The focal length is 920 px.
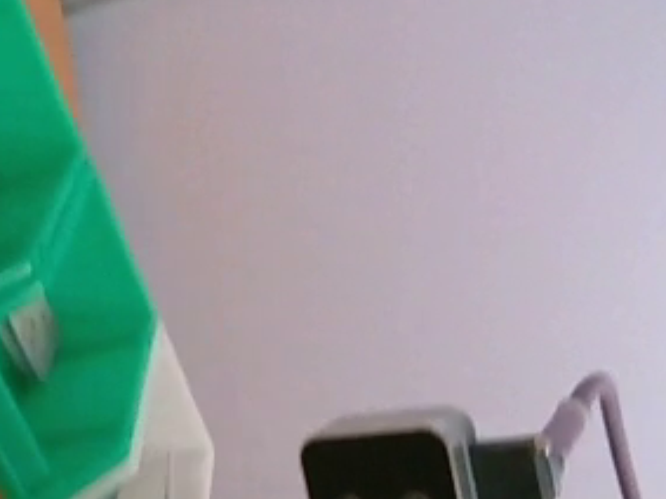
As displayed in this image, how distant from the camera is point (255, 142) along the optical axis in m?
0.81

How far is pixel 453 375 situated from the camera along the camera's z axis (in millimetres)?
743

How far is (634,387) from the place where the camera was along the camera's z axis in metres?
0.73

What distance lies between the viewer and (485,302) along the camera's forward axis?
2.470 ft

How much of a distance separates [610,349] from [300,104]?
12.46 inches

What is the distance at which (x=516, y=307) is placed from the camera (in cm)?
74.9

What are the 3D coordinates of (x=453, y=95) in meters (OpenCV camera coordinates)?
(0.093, -0.123, 0.793)

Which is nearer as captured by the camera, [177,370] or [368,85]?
[177,370]

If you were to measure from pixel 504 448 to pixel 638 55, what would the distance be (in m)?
0.60

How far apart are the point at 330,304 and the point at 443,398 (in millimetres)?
116

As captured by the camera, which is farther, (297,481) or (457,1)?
(457,1)

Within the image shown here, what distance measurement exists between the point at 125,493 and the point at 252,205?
0.916 feet

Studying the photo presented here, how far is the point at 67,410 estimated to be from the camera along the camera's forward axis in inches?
20.37

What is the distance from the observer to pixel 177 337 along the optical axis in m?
0.77

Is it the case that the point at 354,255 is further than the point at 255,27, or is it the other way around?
the point at 255,27

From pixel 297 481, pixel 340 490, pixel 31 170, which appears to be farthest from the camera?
pixel 297 481

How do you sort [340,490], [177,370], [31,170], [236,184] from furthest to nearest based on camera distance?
1. [236,184]
2. [177,370]
3. [31,170]
4. [340,490]

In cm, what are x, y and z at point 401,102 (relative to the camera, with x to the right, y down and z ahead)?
(5.3, -12.0, 79.7)

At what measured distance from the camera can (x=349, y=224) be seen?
77.9 cm

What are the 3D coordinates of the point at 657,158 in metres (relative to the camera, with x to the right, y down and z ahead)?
(0.240, -0.066, 0.760)

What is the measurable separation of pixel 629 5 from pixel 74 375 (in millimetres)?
524

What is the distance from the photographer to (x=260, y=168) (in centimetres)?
80.0

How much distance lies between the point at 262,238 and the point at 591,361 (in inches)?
10.78
